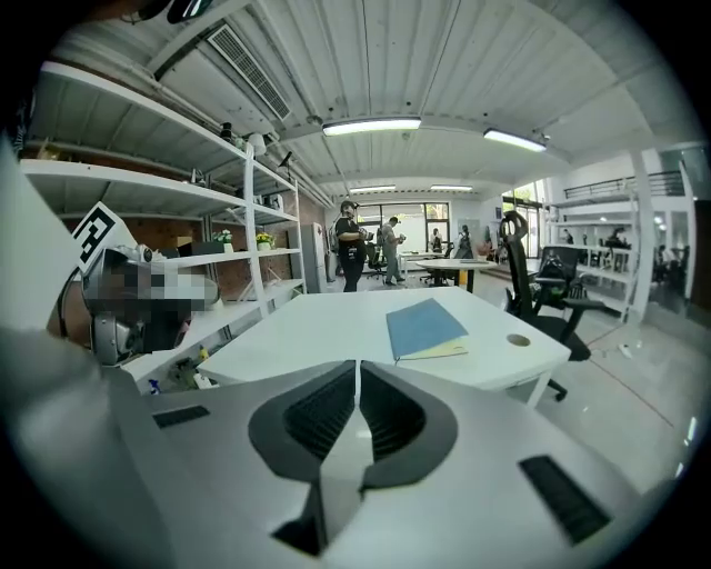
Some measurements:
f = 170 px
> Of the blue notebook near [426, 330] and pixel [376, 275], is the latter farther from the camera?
yes
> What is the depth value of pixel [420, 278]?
430.9 centimetres
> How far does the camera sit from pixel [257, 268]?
129.6 centimetres
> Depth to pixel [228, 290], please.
161.8 centimetres
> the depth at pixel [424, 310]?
42.9 centimetres
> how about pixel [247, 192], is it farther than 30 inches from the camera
yes
